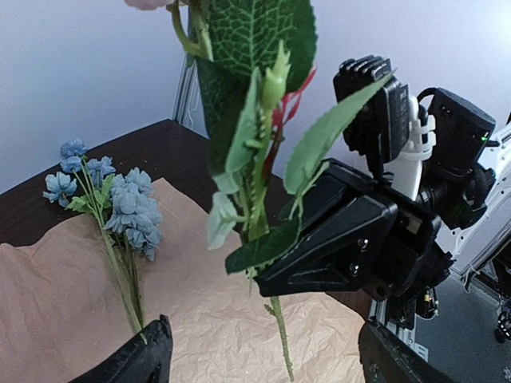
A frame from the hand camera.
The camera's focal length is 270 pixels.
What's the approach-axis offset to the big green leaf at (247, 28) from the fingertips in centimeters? About 1.6 cm
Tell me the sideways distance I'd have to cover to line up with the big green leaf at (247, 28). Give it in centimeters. Left: 0.5 cm
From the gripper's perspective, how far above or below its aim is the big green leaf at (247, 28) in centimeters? Up: 10.3 cm
